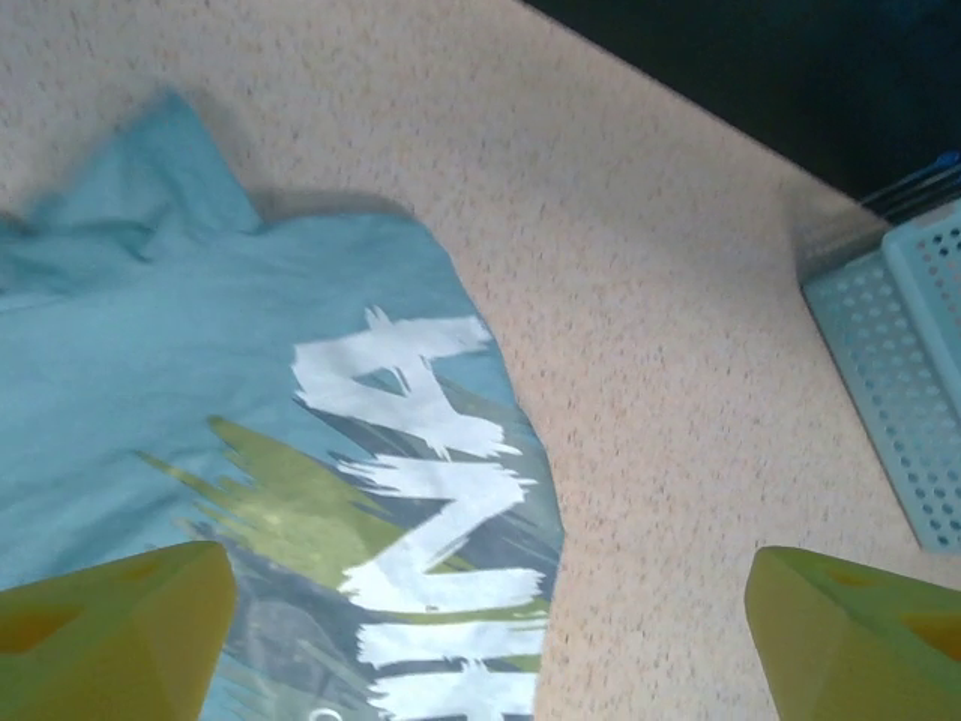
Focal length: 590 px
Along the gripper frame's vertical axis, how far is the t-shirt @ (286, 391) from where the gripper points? 2.8 in down.
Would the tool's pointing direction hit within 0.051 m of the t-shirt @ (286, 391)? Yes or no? No.
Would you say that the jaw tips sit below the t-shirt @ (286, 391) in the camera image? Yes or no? Yes.
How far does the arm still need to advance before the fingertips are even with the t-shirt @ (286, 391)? 7.0 in.
